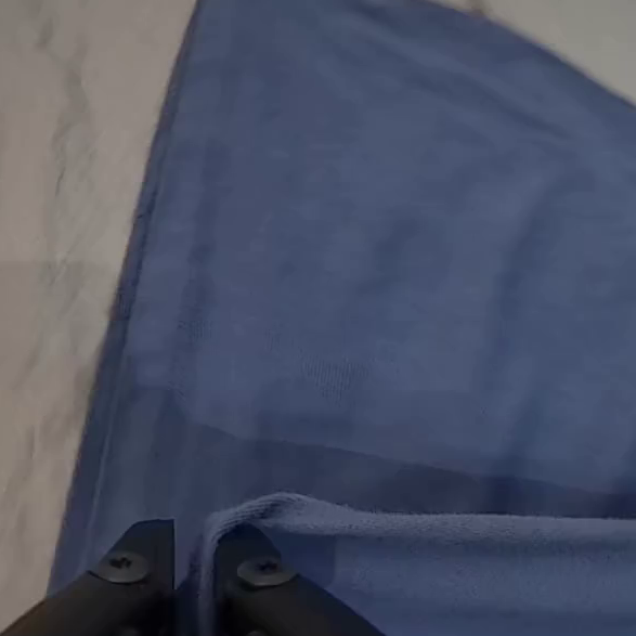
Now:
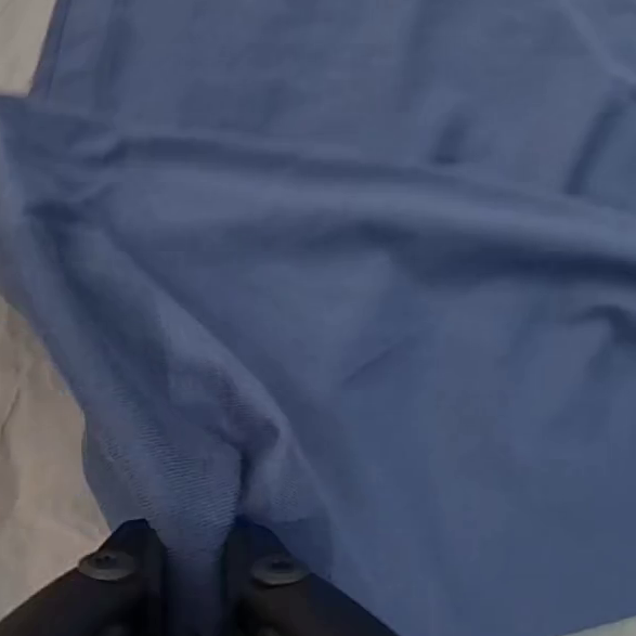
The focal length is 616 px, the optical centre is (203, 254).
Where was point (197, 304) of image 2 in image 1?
hidden
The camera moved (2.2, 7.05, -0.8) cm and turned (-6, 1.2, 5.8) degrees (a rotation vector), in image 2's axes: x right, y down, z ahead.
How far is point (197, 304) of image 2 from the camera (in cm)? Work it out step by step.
Match in image 1: hidden, so can't triangulate
Depth by eye ≈ 16.9 cm
